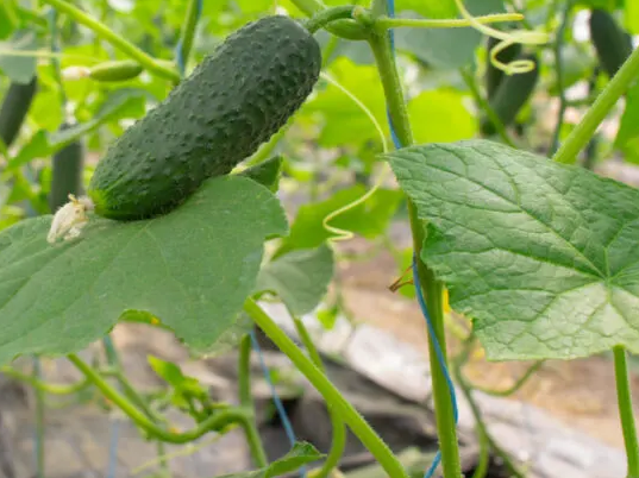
the cucumber located at <210, 120> real-world length ... 4.1 inches
the cucumber located at <210, 120> aperture needed ... 1.4 inches
the cucumber located at <210, 120> camera distance ... 16.8 inches
